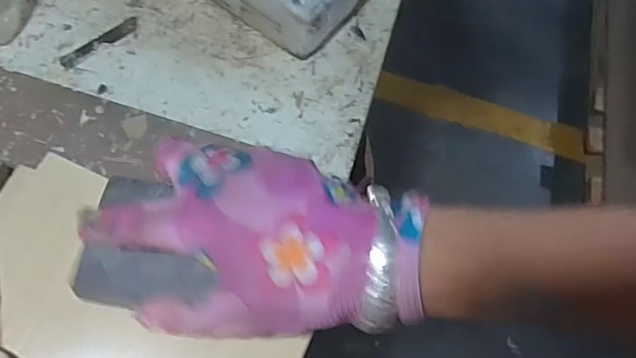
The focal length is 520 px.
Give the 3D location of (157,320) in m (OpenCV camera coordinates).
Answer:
(-0.078, 0.067, 0.245)

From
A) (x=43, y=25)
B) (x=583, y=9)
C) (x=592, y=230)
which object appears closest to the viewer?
(x=592, y=230)

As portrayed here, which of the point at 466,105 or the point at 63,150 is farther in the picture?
the point at 466,105

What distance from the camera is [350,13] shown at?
0.563 m

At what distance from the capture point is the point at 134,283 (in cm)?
26.0

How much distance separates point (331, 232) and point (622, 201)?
5.262ft

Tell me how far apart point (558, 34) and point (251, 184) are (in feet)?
6.173

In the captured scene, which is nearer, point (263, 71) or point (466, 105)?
point (263, 71)

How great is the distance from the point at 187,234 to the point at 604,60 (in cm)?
176.5

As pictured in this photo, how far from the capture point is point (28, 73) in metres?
0.484

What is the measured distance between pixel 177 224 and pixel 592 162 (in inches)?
64.36

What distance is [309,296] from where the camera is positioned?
233 mm

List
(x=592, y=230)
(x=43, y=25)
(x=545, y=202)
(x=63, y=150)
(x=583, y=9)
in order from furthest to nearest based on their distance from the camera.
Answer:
(x=583, y=9), (x=545, y=202), (x=43, y=25), (x=63, y=150), (x=592, y=230)

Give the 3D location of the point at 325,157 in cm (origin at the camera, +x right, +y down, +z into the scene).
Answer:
(0.4, -2.1, 49.7)

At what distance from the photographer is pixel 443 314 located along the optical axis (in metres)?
0.229

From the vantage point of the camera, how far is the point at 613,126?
167.2 centimetres

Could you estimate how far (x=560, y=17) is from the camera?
1870 millimetres

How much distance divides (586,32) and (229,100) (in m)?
1.755

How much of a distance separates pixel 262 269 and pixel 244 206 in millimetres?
30

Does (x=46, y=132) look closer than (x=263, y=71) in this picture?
Yes

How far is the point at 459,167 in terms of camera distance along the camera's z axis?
1.555 metres

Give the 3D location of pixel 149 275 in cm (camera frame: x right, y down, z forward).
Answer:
(-8.8, 4.9, 26.3)

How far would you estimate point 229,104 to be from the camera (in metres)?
0.510
